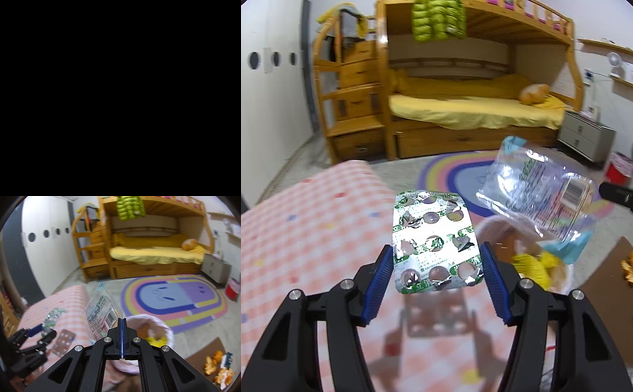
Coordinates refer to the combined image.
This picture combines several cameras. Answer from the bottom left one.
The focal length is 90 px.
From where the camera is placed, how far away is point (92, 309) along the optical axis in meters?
0.20

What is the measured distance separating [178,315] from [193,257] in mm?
1079

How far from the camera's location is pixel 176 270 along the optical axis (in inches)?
47.61

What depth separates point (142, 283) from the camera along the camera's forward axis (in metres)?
1.19

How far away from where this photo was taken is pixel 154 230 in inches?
76.22

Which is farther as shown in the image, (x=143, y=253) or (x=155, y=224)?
(x=155, y=224)

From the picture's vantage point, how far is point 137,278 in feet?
4.27

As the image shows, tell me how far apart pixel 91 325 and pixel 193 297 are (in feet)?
3.60

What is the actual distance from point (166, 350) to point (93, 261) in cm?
158.0

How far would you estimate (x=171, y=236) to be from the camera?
1909 mm

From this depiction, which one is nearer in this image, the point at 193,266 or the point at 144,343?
the point at 144,343

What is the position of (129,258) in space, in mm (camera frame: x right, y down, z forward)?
(105, -523, 1133)

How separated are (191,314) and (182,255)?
939 mm

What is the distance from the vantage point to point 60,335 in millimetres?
220

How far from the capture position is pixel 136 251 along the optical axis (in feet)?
3.81

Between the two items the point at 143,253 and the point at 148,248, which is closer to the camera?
the point at 143,253

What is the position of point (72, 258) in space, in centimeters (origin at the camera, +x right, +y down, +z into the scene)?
(-120.6, -98.6, 190.4)
